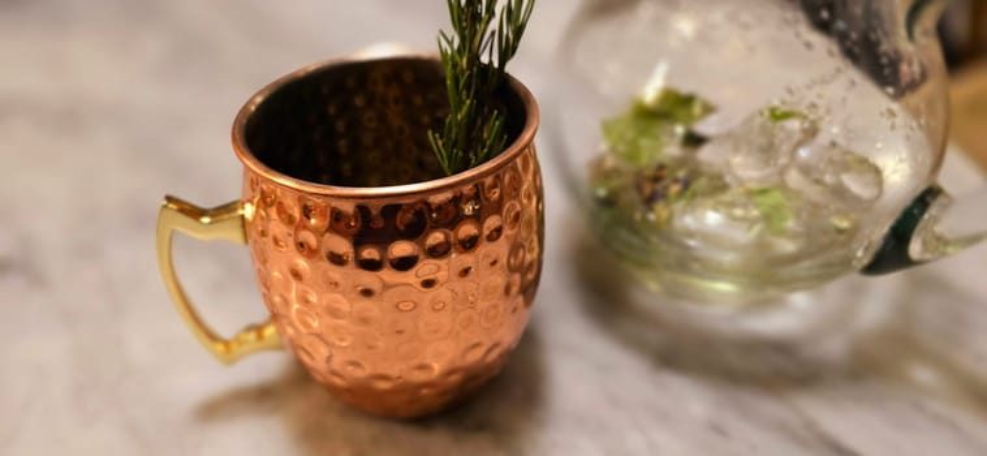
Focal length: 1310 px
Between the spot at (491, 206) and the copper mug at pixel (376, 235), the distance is 3.2 cm.
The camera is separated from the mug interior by 41.7 cm.
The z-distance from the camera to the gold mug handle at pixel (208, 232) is 37.0 cm.
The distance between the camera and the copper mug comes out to 33.9 cm.
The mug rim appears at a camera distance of 33.3 cm.
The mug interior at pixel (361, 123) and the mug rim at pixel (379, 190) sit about 8.8 cm from each other.
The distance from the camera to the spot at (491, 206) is 34.7 cm.
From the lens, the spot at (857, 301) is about 44.5 cm away.
